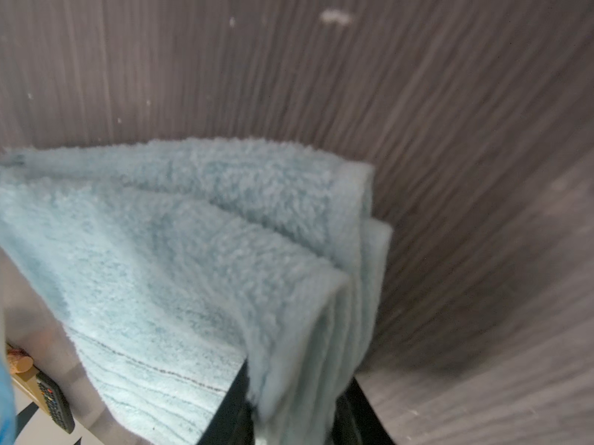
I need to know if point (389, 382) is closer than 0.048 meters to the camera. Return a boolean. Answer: False
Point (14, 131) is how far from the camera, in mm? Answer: 117 millimeters
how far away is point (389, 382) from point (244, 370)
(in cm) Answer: 5.1 centimeters
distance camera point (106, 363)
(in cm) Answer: 13.6 centimeters
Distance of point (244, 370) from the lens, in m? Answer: 0.083 meters
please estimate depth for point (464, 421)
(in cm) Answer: 8.0 centimeters
